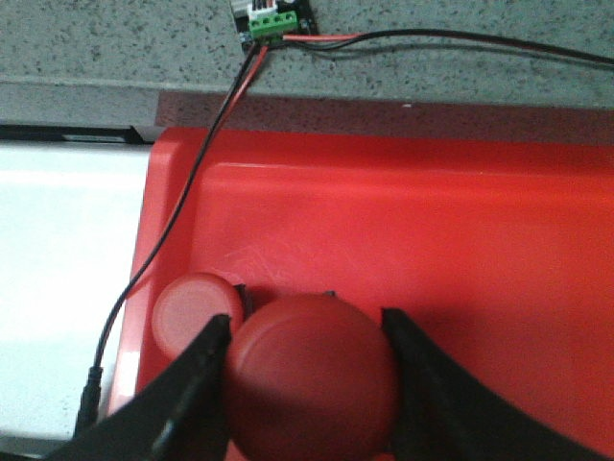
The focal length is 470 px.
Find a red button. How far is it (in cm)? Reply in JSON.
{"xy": [313, 383], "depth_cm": 8.9}
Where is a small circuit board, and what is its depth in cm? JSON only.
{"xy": [273, 17], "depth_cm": 20.4}
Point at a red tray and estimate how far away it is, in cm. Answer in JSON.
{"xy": [460, 231], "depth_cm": 28.2}
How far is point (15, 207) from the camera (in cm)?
29.6
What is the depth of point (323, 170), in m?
0.29
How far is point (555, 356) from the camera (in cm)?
26.2
